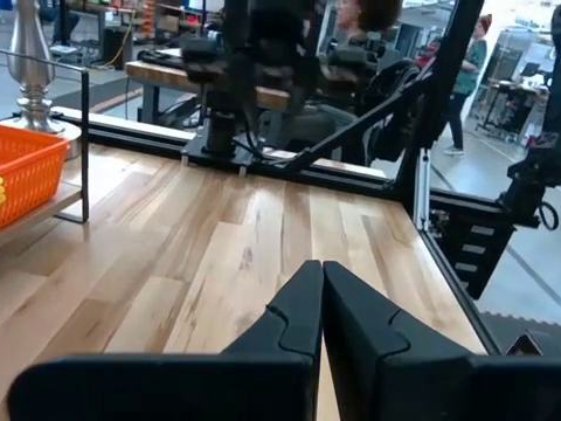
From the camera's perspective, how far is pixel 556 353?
1.035ft

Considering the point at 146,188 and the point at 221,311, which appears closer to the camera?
the point at 221,311

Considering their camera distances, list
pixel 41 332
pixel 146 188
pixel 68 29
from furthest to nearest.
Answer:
pixel 68 29 > pixel 146 188 > pixel 41 332

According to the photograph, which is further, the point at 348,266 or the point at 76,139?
the point at 76,139

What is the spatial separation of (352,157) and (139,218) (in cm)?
49.0

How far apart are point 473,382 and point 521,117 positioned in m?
5.77

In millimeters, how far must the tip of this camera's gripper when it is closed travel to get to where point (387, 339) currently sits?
48

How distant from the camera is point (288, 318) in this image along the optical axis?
0.07m

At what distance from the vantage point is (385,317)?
0.07m

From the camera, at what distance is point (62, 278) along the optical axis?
381mm

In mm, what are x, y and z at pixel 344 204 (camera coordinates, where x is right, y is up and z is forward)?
(115, 12, 678)

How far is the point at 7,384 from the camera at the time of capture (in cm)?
27.4

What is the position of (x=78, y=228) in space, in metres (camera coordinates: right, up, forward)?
(-0.243, -0.022, 0.463)

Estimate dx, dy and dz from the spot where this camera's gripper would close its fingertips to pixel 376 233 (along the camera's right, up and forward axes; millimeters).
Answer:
(140, -16, 489)

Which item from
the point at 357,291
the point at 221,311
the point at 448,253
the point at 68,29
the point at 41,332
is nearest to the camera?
the point at 357,291

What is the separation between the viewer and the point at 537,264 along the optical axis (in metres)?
2.63

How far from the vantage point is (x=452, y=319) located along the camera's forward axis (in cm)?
42.7

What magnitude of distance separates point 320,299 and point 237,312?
318 millimetres

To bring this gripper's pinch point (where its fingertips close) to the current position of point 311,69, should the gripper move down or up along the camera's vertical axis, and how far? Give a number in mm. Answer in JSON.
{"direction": "up", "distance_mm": 159}

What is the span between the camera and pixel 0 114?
312.4cm

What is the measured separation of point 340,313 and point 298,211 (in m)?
0.54

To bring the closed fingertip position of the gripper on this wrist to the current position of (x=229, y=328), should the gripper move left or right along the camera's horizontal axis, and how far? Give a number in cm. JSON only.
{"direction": "left", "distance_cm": 6.2}

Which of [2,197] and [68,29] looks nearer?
[2,197]

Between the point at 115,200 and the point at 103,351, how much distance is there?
0.912 feet

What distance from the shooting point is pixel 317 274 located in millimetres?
93

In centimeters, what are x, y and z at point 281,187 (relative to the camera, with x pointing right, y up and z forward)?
(0.2, 4.1, 69.3)

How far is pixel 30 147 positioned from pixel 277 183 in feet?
1.32
